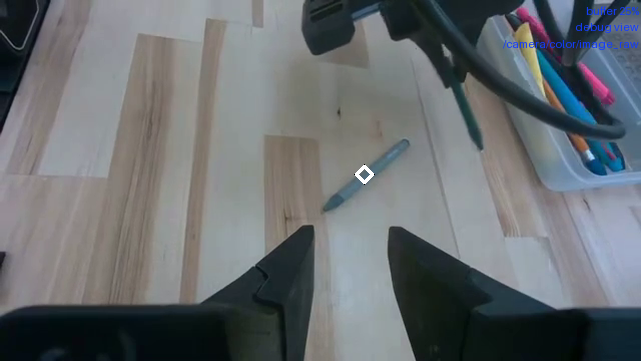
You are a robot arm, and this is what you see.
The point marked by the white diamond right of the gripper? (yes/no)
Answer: Yes.
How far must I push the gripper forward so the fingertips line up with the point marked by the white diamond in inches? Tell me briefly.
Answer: Something like 4.7 inches.
